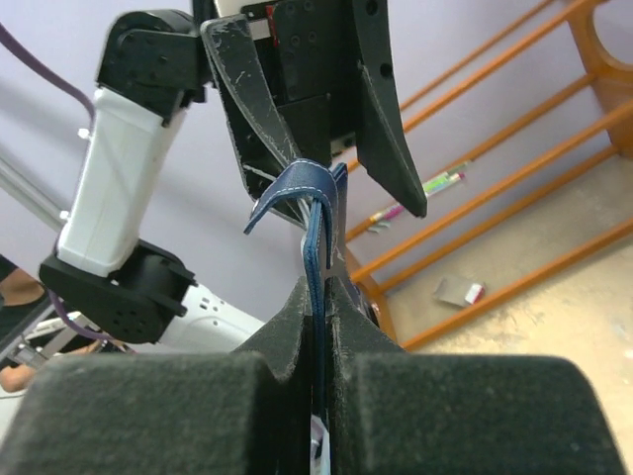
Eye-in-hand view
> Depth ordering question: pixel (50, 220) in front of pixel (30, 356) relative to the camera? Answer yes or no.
Yes.
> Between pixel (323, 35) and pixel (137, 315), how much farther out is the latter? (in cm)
Roughly 17.1 cm.
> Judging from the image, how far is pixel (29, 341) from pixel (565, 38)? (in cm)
Roughly 136.6 cm.
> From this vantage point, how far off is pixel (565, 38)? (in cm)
Roughly 58.0 cm.
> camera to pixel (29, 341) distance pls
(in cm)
Roughly 102.8 cm.
